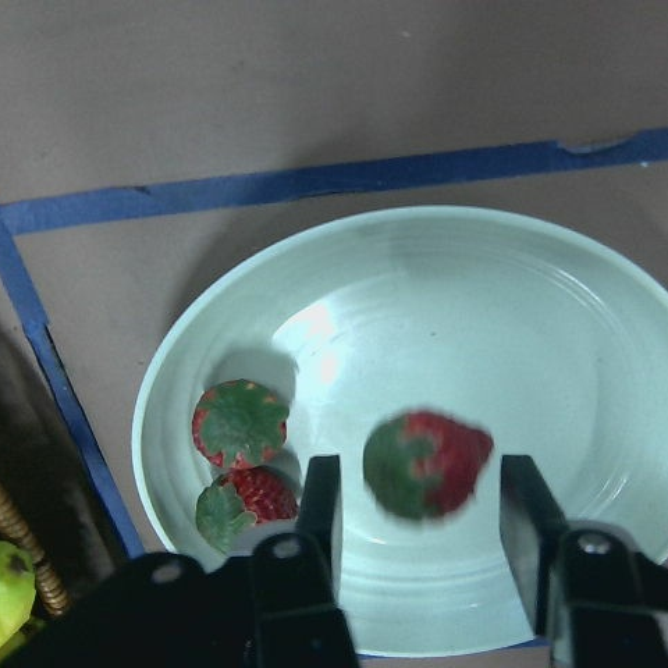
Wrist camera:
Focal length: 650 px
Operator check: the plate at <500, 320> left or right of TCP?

right

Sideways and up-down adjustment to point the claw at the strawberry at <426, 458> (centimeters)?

right: 0.0, then up: 0.9

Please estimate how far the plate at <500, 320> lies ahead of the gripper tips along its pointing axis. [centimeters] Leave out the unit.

6.0

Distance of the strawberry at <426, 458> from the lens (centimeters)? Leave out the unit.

15.6

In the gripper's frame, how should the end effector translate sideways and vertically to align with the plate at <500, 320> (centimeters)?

right: 2.7, then up: 3.1

